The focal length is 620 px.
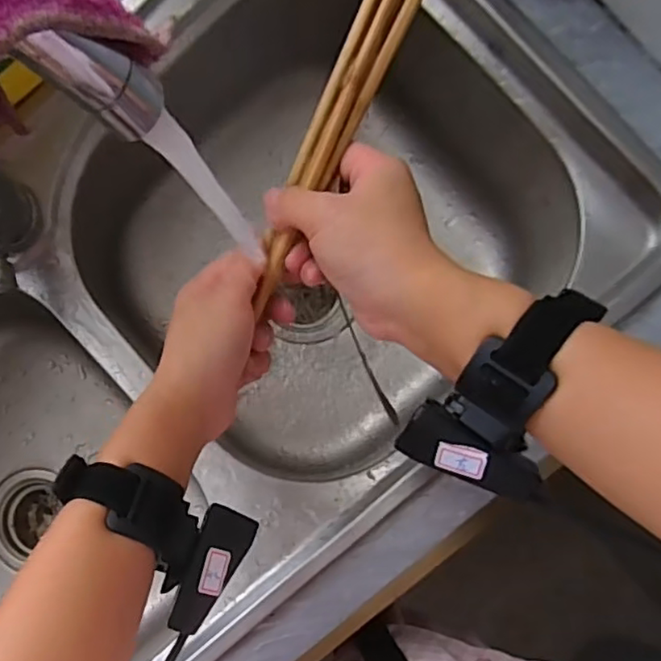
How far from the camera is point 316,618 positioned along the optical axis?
0.422m

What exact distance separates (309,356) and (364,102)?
0.925 ft

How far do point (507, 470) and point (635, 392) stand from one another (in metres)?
0.085

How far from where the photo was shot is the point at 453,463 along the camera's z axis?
1.085ft

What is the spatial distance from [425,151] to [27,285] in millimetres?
375

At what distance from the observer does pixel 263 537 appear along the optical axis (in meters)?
0.445

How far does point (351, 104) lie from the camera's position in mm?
375

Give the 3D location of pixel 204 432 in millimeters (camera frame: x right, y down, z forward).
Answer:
(-67, 55, 323)

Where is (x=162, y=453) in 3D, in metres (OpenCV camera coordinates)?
(-0.084, 0.062, 0.299)

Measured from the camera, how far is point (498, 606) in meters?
1.370

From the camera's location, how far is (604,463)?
28.2 centimetres

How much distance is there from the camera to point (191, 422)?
0.316 metres

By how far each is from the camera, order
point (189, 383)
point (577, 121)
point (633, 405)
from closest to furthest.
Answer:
point (633, 405), point (189, 383), point (577, 121)

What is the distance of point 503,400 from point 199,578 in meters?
0.167

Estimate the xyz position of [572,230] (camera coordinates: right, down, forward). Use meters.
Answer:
(0.167, -0.060, 0.522)

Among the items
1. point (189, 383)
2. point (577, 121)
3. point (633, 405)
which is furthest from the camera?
point (577, 121)

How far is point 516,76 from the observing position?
0.523 metres

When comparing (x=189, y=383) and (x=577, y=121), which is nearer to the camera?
(x=189, y=383)

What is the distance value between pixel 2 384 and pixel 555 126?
0.524 m

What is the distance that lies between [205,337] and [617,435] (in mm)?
192

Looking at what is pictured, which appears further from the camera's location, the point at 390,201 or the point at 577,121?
the point at 577,121

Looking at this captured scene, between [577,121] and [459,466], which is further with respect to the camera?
[577,121]

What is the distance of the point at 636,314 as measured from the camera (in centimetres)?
48.6
